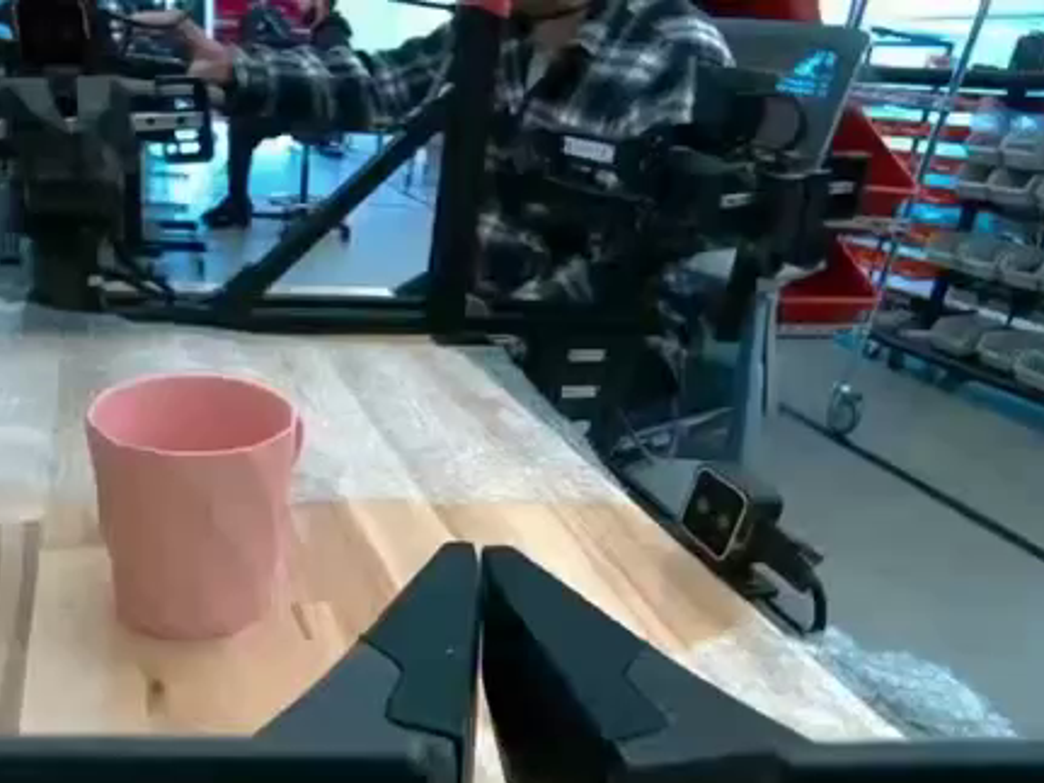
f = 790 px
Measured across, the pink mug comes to 7.8 cm.
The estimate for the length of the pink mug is 11.8 cm.
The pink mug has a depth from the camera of 32.8 cm.
